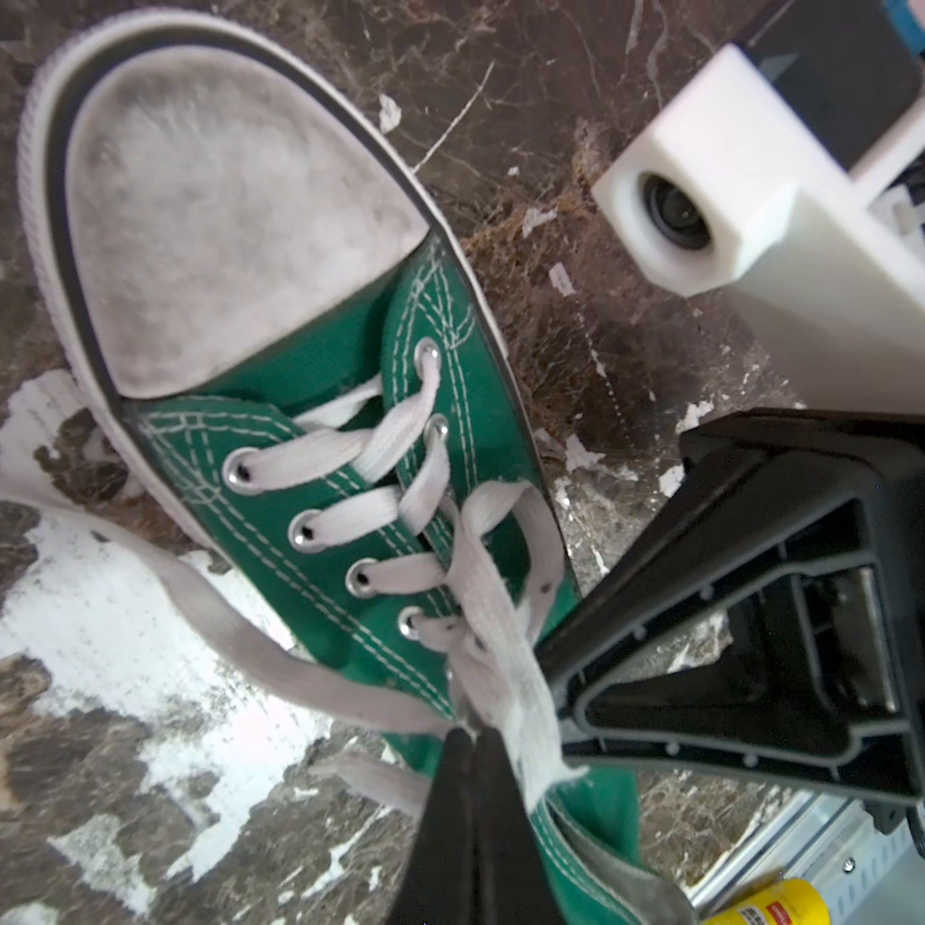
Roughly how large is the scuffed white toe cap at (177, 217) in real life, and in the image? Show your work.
Real size ≈ 5.5 cm
Edges: (79, 281), (333, 116)
Apparent size = √((333 − 79)² + (281 − 116)²) = 303 px
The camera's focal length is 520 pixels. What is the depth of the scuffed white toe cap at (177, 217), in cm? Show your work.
Depth = focal length × real size ÷ apparent size = 520 × 5.5 ÷ 303 = 9.4 cm
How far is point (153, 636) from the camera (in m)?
0.140
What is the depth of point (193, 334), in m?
0.095
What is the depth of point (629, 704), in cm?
11.6
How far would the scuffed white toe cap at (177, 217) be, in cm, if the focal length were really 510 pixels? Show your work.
Depth = focal length × real size ÷ apparent size = 510 × 5.5 ÷ 303 = 9.3 cm
